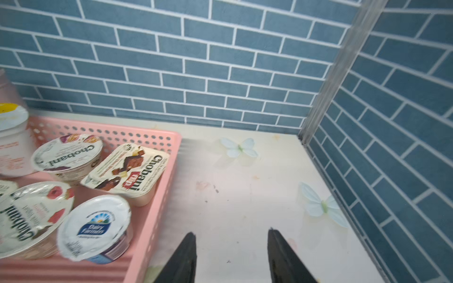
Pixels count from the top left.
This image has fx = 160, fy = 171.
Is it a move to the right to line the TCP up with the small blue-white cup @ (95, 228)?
nope

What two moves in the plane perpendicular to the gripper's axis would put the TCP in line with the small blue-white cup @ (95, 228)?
left: 173 millimetres, then down: 91 millimetres

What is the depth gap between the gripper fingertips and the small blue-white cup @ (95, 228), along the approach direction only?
around 75 millimetres

